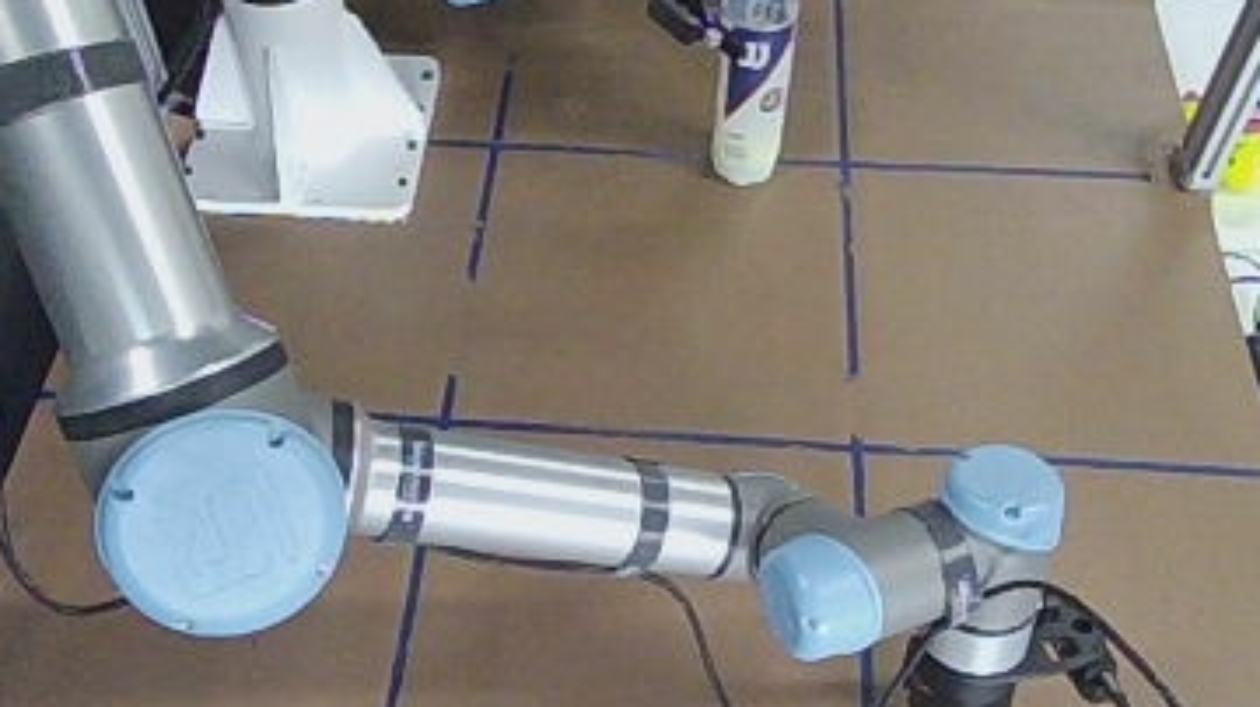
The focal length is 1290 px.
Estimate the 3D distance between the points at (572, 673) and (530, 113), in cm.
72.3
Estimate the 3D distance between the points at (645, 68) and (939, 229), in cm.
41.6
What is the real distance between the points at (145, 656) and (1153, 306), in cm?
104.4
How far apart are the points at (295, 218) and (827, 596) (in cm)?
86.6
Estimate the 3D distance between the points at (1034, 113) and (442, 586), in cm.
90.8
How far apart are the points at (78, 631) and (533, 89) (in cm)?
81.4
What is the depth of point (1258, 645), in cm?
111.6
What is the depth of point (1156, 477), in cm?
121.8
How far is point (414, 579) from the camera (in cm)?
115.4
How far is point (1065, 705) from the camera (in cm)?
108.4
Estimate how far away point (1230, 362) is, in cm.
130.1
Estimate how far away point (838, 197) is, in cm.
143.4
